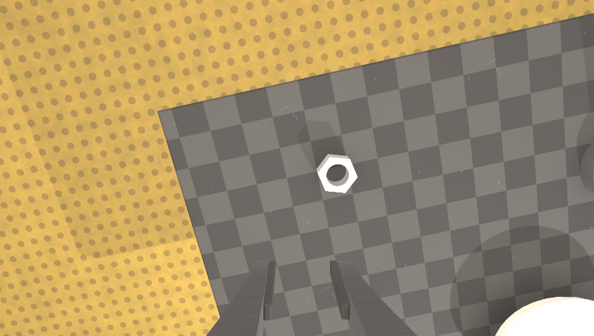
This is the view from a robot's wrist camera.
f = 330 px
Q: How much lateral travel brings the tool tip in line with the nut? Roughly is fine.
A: Right by 5 centimetres
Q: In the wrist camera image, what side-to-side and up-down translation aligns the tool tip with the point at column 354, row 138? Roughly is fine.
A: Right by 7 centimetres; up by 2 centimetres
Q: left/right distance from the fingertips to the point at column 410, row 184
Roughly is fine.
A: Right by 14 centimetres
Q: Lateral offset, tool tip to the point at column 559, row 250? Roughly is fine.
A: Right by 33 centimetres
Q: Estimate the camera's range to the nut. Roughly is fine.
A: 37 centimetres
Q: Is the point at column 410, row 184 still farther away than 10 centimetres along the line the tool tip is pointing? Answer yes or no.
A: Yes
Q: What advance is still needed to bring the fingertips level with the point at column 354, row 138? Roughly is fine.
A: 26 centimetres
